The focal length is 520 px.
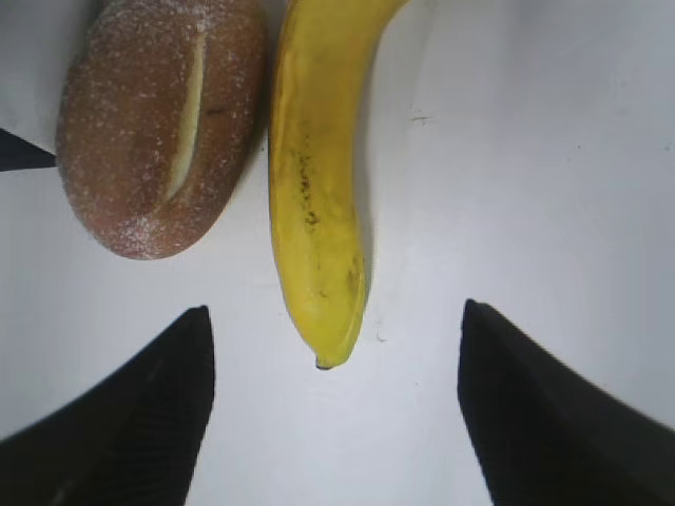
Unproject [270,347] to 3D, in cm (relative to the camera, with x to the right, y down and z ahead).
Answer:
(-3.4, 5.5, 25.0)

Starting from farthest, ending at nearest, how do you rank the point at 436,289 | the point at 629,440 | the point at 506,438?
the point at 436,289 → the point at 506,438 → the point at 629,440

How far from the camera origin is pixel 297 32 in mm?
181

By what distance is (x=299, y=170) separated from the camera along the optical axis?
0.625ft

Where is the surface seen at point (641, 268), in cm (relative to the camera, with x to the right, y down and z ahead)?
(12.5, 1.4, 21.6)

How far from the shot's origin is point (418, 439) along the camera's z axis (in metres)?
0.250

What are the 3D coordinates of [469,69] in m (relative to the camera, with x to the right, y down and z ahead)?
(0.052, -0.066, 0.208)

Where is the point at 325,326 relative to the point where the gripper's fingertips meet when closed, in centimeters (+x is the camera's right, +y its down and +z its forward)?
(-0.5, 1.2, 8.9)

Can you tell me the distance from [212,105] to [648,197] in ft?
0.565

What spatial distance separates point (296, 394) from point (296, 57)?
0.520 ft

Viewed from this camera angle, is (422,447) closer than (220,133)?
No

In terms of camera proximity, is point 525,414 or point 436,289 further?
point 436,289

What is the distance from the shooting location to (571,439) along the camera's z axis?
2.74 inches

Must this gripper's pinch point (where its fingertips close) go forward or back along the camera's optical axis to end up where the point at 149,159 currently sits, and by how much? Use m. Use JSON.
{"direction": "forward", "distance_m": 0.053}

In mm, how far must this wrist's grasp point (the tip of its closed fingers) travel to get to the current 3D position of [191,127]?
95

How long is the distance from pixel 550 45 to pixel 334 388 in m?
0.176

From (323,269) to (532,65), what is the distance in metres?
0.114

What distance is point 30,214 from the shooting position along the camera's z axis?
25.2 centimetres

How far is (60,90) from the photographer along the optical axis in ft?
0.588

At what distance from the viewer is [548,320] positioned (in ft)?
0.744

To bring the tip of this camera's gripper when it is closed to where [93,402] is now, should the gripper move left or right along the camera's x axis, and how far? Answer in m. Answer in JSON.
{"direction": "left", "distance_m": 0.037}

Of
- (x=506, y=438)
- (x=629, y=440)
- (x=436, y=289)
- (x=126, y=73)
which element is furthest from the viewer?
(x=436, y=289)

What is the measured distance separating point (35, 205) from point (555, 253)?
240 mm

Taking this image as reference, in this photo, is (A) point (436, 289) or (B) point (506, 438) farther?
(A) point (436, 289)

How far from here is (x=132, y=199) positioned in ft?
0.591

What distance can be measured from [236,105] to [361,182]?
0.223 feet

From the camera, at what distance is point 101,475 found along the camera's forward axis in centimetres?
6.6
